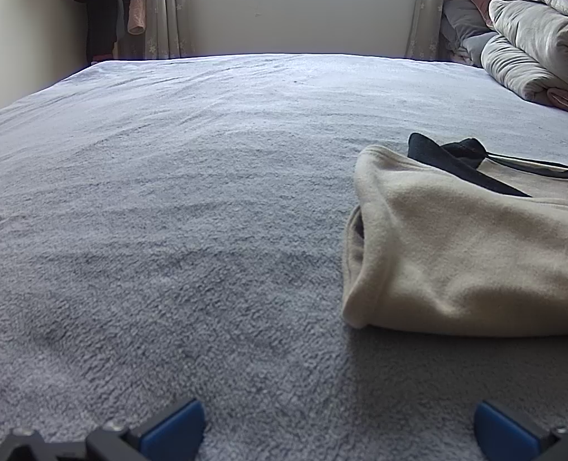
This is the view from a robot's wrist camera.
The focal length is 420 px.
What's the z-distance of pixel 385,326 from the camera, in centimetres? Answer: 16.1
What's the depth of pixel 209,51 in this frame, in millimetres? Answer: 2447
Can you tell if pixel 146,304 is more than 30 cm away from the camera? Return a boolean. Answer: False
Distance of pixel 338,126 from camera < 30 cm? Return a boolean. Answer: False
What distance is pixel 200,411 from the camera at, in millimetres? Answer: 132
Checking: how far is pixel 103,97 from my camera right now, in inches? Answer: 33.4
